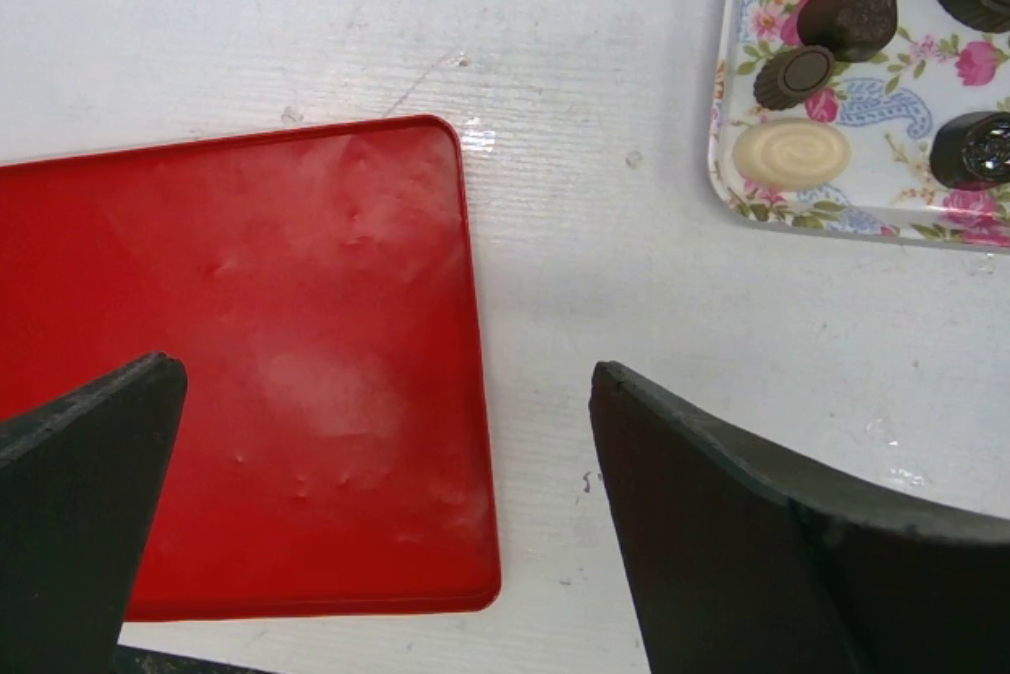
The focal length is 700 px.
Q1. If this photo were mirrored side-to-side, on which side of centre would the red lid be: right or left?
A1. Right.

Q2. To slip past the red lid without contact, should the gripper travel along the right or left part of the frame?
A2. Right.

